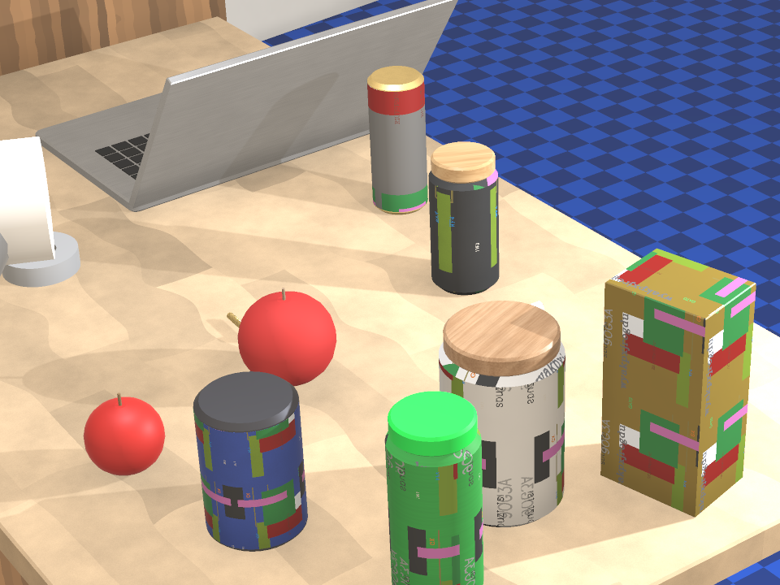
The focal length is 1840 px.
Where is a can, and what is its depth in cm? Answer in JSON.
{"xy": [251, 461], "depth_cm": 126.4}
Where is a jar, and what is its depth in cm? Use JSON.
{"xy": [464, 218], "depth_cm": 156.7}
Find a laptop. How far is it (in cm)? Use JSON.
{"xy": [245, 110], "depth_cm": 172.3}
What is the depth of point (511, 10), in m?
4.586
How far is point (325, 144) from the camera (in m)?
1.878
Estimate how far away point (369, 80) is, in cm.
169.9
